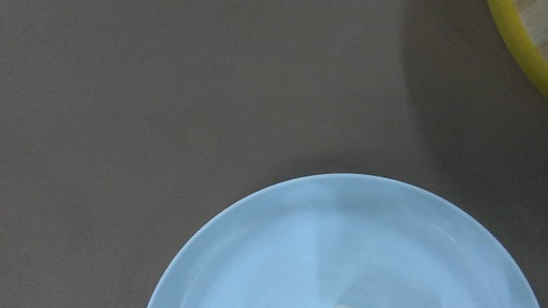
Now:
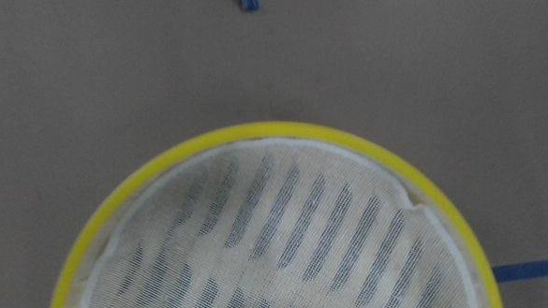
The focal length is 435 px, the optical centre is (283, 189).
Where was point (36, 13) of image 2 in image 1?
out of view
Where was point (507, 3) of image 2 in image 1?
out of view
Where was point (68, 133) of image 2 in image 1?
out of view
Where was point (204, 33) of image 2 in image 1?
out of view
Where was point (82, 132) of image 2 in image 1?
out of view
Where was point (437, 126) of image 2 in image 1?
out of view
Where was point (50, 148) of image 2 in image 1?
out of view
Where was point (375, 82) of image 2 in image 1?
out of view
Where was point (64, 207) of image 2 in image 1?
out of view
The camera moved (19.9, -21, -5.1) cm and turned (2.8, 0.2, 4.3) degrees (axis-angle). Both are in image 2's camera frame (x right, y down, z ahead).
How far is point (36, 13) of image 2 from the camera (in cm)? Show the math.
In image 1: out of view, so can't triangulate
Depth by eye: about 27.6 cm
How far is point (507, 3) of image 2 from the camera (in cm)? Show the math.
In image 1: out of view, so can't triangulate
Depth by eye: about 26.7 cm
